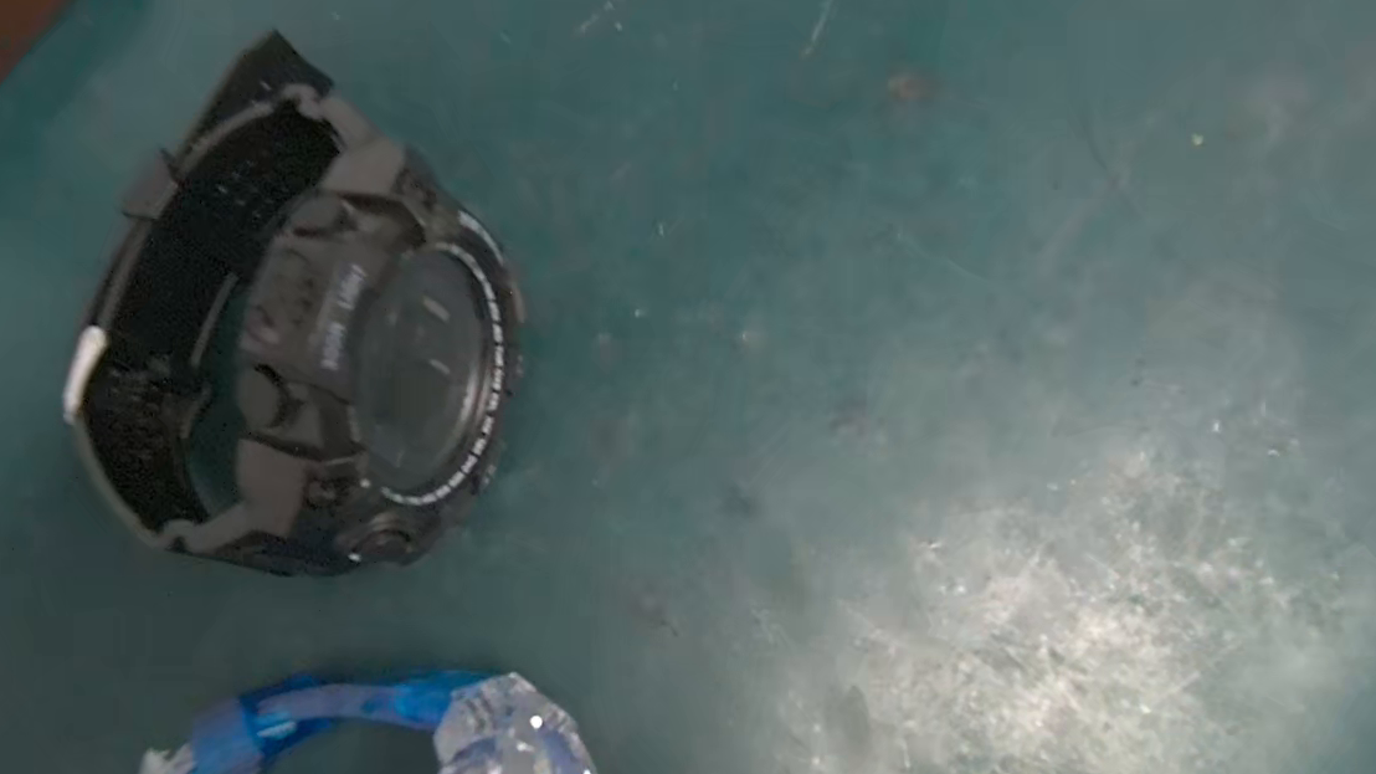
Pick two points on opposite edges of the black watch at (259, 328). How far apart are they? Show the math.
Physical span ≈ 7.3 cm
Endpoints: (124, 210), (463, 507)
Span in the image = sqrt((463 - 124)^2 + (507 - 210)^2) = 451 px
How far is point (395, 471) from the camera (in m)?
0.118
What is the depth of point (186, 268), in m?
0.144
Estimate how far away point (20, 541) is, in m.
0.153
